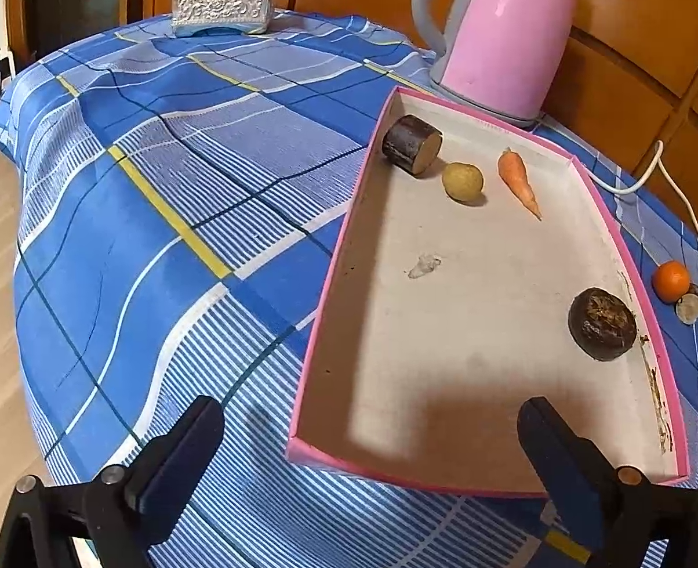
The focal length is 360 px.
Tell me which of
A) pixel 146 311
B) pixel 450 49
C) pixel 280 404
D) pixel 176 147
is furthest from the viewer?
pixel 450 49

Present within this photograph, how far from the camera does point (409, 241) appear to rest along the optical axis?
0.631 feet

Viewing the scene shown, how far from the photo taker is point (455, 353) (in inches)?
5.99

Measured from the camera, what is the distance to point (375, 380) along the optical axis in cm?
13.8

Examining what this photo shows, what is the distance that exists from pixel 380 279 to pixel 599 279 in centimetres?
16.6

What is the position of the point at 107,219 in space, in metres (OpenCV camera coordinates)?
(-0.145, -0.039, 0.176)

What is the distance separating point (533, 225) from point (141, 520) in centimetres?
26.8

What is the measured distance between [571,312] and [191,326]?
0.194 metres

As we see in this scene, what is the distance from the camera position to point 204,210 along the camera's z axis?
180mm

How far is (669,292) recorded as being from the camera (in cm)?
21.8

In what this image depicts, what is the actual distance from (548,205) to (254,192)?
0.227 meters

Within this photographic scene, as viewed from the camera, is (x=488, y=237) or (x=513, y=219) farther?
(x=513, y=219)

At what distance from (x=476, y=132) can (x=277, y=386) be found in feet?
0.907

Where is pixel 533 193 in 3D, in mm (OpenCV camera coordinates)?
(142, -72, 245)

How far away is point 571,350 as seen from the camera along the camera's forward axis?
16.5 cm

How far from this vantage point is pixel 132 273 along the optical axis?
16.0 cm

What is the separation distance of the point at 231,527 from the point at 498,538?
119 millimetres

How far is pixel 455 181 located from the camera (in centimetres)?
21.6

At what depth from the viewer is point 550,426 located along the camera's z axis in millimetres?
82

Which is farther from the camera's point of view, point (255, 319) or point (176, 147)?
point (176, 147)

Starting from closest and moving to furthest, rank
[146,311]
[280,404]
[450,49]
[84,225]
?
[280,404], [146,311], [84,225], [450,49]

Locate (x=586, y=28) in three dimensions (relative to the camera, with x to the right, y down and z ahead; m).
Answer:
(0.338, -0.380, 0.330)

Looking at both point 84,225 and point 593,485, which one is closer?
point 593,485
